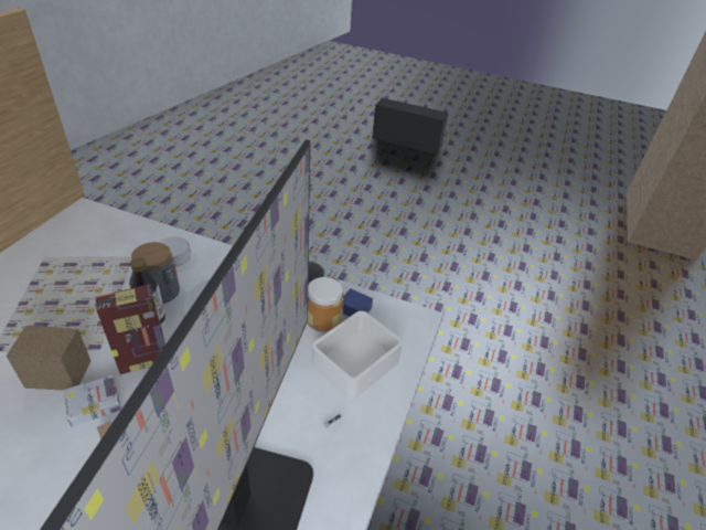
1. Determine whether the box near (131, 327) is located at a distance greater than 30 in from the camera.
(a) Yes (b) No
a
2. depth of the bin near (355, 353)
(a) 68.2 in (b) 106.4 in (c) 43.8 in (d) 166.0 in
c
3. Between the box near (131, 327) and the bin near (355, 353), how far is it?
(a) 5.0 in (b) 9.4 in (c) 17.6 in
c
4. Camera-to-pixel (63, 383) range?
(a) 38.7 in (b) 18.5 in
a
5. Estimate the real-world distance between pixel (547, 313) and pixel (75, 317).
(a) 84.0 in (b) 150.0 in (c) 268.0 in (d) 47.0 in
a
